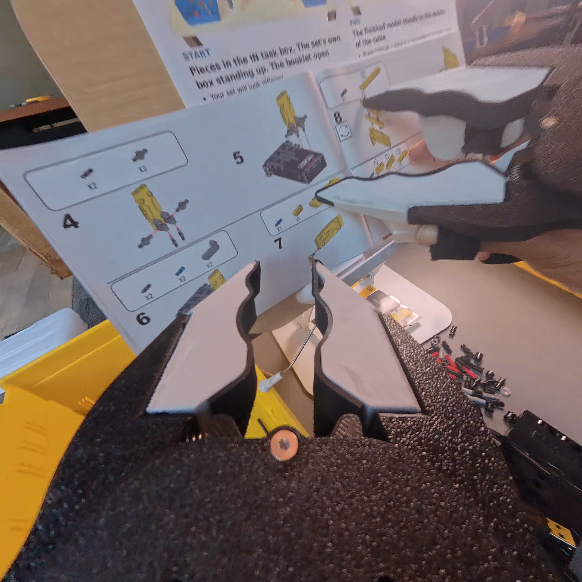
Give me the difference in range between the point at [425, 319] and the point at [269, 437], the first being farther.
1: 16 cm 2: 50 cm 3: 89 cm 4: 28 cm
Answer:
4
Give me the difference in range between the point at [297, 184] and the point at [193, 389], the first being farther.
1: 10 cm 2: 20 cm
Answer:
1
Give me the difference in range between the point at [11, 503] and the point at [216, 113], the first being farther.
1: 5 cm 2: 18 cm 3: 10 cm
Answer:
1
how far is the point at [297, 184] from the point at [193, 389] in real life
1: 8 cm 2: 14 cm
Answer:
2
